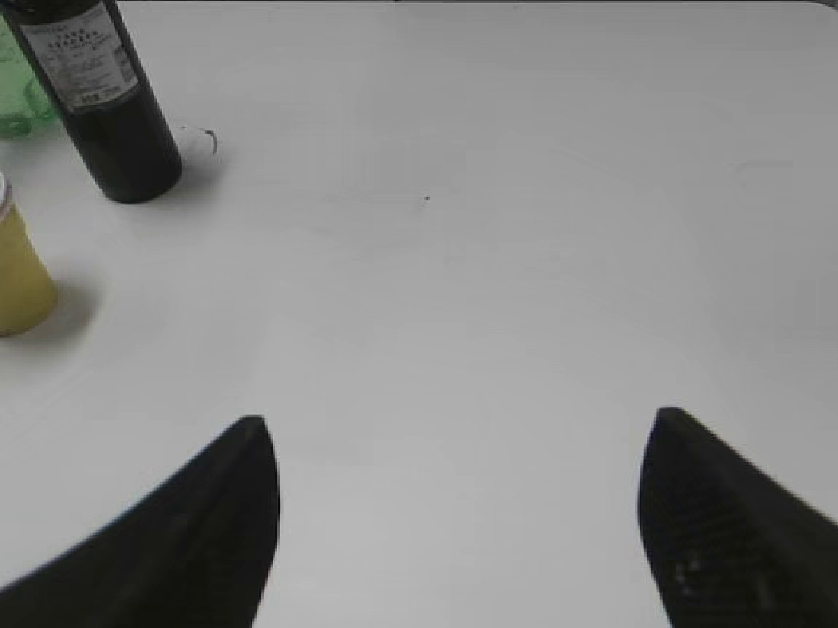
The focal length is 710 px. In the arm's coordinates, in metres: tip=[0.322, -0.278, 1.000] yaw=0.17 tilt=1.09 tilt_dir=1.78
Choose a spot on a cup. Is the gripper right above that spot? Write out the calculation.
Cup: at (18, 268)
Where the gripper would land: below the image
Offset right in the image ~ -0.255 m
Offset up in the image ~ 0.220 m
Image right, in the arm's axes = (cos(yaw), sin(yaw)) = (cos(0.17), sin(0.17)) = (0.986, 0.169)
Image up, in the arm's axes = (-sin(yaw), cos(yaw)) = (-0.169, 0.986)
Move = offset right * image right + offset up * image up = -0.255 * (0.986, 0.169) + 0.220 * (-0.169, 0.986) = (-0.289, 0.174) m
New position = tip + move = (0.322, -0.278) + (-0.289, 0.174) = (0.033, -0.104) m
Distance to move = sqrt((-0.289)**2 + 0.174**2) = 0.337 m
Lined up (within 0.02 m)? 0.337 >= 0.02, so no
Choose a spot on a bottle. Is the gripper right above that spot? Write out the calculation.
Bottle: at (102, 95)
Where the gripper would land: below the image
Offset right in the image ~ -0.220 m
Offset up in the image ~ 0.323 m
Image right, in the arm's axes = (cos(yaw), sin(yaw)) = (cos(0.17), sin(0.17)) = (0.986, 0.169)
Image up, in the arm's axes = (-sin(yaw), cos(yaw)) = (-0.169, 0.986)
Move = offset right * image right + offset up * image up = -0.220 * (0.986, 0.169) + 0.323 * (-0.169, 0.986) = (-0.272, 0.281) m
New position = tip + move = (0.322, -0.278) + (-0.272, 0.281) = (0.050, 0.003) m
Distance to move = sqrt((-0.272)**2 + 0.281**2) = 0.391 m
Lined up (within 0.02 m)? 0.391 >= 0.02, so no
